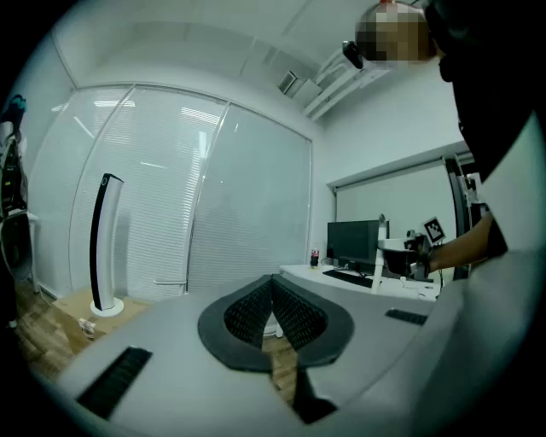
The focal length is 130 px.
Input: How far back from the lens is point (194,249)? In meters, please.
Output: 0.865
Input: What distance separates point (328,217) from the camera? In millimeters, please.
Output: 1546
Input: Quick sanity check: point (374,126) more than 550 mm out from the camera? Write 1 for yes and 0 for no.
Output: 1
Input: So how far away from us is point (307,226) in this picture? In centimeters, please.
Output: 137.9
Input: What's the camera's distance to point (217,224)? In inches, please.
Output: 37.9
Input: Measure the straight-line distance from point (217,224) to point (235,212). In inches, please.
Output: 7.0
